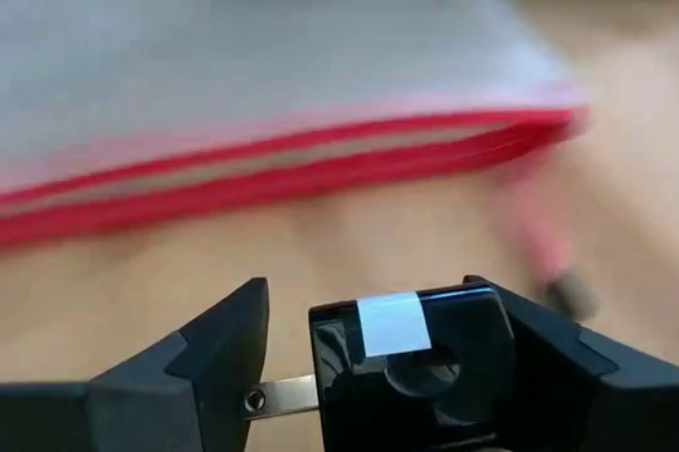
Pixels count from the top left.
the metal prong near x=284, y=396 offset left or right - Left: 1.9 centimetres
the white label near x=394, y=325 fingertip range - 3.7 centimetres
